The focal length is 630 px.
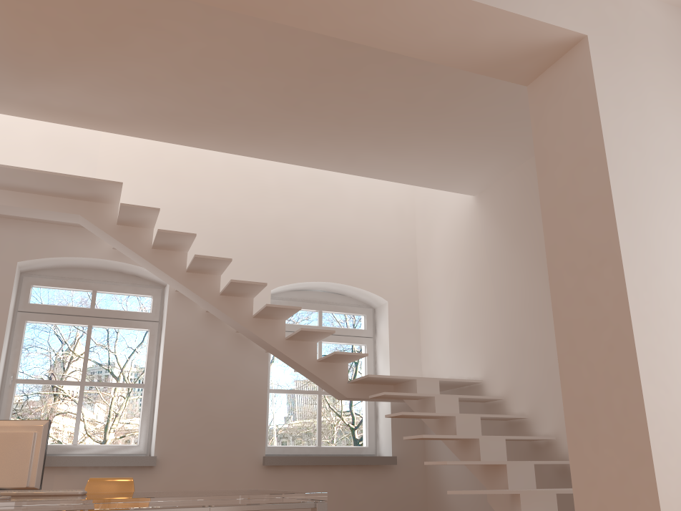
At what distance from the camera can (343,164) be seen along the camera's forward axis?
552cm

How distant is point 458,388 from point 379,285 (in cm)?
145

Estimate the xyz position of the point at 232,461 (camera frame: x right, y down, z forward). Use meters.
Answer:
(-0.97, 1.86, 5.78)

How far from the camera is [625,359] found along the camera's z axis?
2.77 m

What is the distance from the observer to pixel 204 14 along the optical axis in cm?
369

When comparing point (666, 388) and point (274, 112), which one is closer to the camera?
point (666, 388)

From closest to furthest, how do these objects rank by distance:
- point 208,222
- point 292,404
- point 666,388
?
point 666,388, point 208,222, point 292,404

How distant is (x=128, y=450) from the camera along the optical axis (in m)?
5.79

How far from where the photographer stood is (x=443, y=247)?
661cm

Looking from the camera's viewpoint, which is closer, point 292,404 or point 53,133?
point 53,133

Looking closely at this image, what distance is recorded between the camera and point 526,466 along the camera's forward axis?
423 centimetres

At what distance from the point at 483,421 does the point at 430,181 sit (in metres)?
2.20

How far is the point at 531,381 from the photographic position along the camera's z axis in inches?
199

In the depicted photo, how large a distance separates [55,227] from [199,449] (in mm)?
2400

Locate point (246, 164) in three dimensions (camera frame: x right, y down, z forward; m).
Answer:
(-0.99, -0.96, 6.71)

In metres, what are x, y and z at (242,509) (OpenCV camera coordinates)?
(-0.58, 1.50, 3.77)

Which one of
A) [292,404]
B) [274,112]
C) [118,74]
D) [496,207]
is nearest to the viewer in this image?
[118,74]

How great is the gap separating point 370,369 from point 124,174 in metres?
3.24

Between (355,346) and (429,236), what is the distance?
253cm

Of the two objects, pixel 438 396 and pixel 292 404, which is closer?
pixel 438 396

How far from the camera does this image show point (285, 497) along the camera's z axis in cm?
391

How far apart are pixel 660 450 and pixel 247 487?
13.2 feet

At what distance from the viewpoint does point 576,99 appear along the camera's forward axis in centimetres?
326
